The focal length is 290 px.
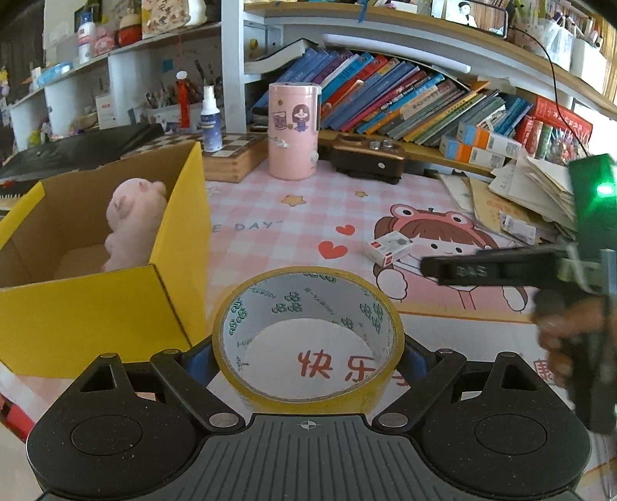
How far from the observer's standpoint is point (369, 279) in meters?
0.302

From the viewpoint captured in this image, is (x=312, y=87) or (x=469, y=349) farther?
(x=312, y=87)

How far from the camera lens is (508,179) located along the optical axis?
0.481 m

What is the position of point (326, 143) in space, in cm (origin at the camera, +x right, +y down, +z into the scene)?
(3.4, -20.5, 52.8)

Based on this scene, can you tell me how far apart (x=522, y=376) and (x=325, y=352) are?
0.584 ft

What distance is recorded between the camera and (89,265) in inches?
11.73

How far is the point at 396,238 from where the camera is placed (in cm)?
34.1

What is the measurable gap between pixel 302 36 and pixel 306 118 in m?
0.429

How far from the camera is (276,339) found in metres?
0.238

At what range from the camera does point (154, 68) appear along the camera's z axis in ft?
2.342

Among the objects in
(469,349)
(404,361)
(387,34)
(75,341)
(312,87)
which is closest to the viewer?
(404,361)

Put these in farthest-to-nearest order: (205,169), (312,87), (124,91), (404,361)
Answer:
(124,91)
(205,169)
(312,87)
(404,361)

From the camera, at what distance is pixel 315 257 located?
32.5cm

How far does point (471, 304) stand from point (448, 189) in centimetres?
29.2

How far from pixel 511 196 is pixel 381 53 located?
1.284ft

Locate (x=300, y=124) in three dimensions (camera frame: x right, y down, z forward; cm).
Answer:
(-1.3, -19.9, 42.3)

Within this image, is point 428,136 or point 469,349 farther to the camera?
point 428,136

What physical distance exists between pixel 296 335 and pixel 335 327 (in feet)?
0.116

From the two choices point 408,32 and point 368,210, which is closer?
point 368,210

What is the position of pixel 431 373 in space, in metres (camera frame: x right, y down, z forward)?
(0.038, 0.037, 0.077)

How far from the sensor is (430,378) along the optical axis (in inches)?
2.92

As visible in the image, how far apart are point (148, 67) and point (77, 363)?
0.920 meters

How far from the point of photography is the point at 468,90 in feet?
1.569
